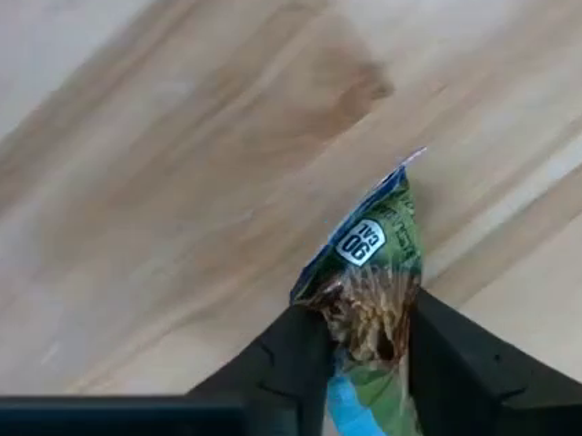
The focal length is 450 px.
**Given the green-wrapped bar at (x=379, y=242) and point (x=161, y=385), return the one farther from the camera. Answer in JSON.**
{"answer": "point (x=161, y=385)"}

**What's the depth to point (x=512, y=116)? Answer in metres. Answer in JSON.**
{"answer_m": 0.102}

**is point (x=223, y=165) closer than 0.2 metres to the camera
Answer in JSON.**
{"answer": true}

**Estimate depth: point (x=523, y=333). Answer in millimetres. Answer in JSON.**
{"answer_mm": 125}

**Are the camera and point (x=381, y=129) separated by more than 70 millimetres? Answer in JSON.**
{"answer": true}

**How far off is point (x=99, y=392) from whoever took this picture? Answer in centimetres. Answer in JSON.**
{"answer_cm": 12.0}

